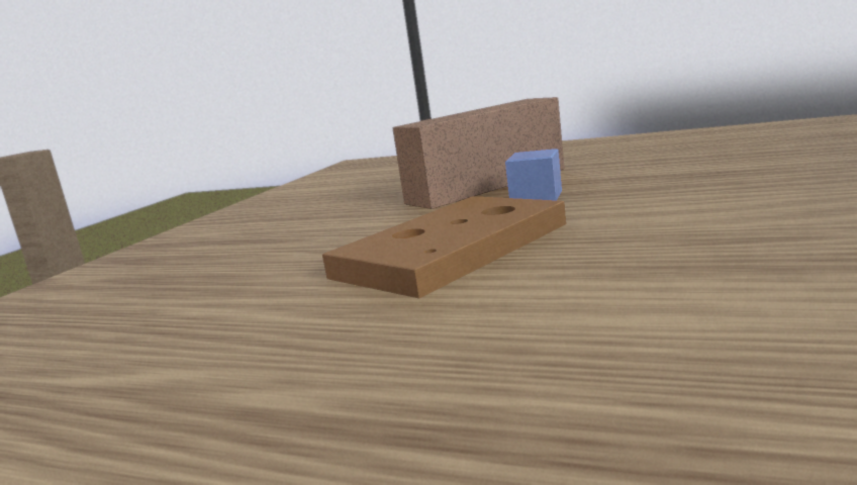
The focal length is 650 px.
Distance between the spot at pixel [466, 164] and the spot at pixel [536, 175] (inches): 2.7
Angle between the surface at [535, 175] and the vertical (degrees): 0
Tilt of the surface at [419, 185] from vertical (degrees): 0
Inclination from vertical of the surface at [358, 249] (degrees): 90
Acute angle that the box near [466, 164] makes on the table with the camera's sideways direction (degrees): 36
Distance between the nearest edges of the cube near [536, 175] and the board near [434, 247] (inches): 1.3
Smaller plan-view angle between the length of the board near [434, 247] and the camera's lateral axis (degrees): 46
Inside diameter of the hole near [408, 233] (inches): 0.8
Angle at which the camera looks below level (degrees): 16
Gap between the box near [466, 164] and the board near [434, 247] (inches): 2.0
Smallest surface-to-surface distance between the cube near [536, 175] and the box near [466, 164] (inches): 1.3
